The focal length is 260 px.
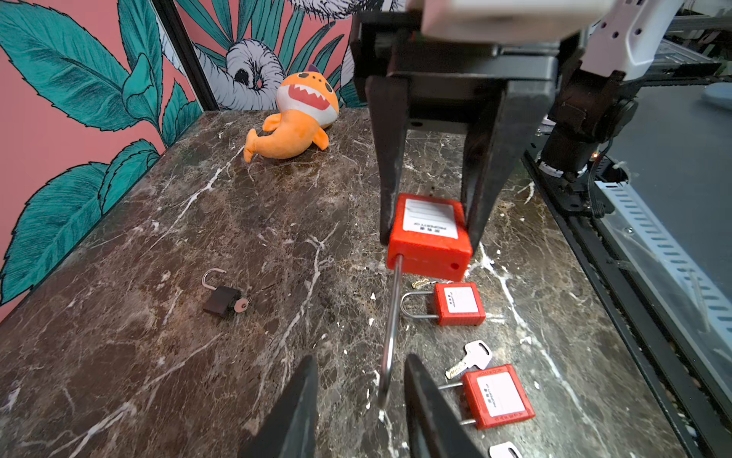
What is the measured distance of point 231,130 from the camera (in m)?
0.59

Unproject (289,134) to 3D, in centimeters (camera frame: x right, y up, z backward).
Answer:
(-12.6, 14.7, -47.1)

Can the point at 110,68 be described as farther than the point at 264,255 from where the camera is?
Yes

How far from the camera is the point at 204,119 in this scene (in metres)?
0.63

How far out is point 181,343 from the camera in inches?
11.26

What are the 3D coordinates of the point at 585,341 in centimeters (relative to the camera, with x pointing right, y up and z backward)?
(23.3, -11.5, -26.3)

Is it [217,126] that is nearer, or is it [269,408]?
[269,408]

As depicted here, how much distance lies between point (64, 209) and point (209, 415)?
1.354 ft

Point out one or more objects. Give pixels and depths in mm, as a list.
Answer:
- small black padlock (221, 299): 306 mm

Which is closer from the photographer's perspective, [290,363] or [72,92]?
[290,363]

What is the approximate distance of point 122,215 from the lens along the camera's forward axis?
426 millimetres

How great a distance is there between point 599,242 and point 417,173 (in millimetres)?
263

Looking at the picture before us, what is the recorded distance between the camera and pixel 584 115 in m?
0.33

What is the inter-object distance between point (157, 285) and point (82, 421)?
0.446ft

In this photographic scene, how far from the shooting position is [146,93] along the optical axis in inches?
21.52

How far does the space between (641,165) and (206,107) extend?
0.95m

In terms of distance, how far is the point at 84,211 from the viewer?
43.4 cm

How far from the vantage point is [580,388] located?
0.24m
